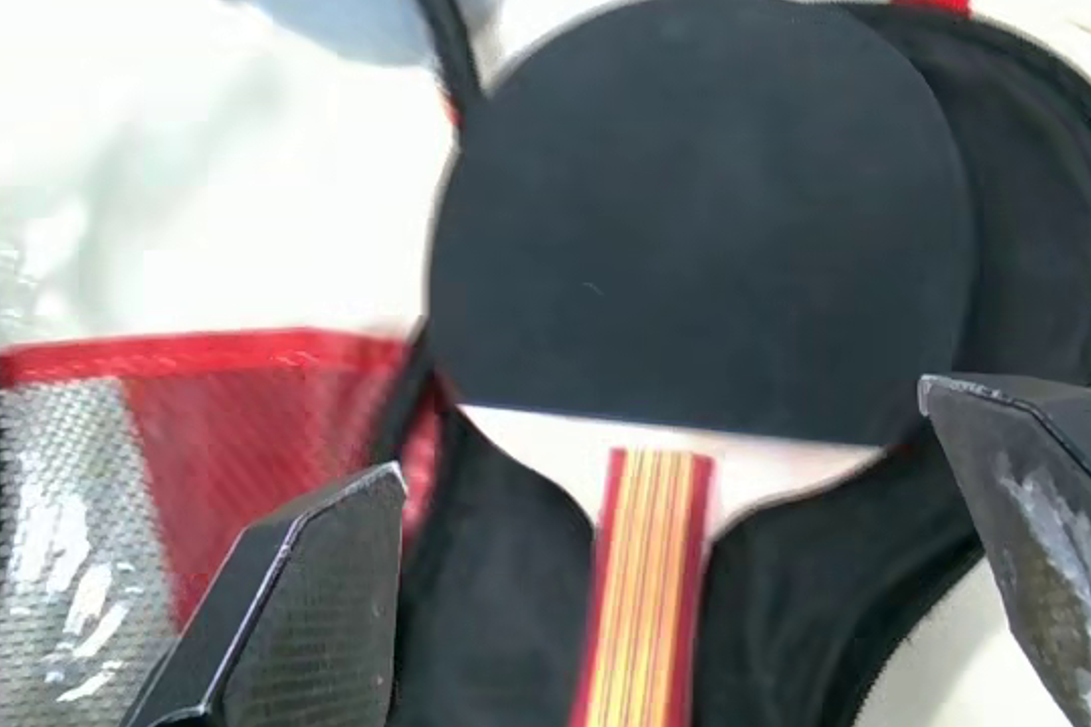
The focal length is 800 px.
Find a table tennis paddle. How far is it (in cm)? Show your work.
Location: (702, 259)
Opposite edges: (433, 249), (825, 487)
Size in pixels = √((825 − 433)² + (487 − 249)²) = 459 px
Physical size ≈ 12.8 cm
Distance from the camera = focal length × physical size / size in pixels = 800 × 12.8 / 459 = 22.3 cm
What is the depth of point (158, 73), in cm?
30.3
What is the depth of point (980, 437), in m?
0.089
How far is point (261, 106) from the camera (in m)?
0.290
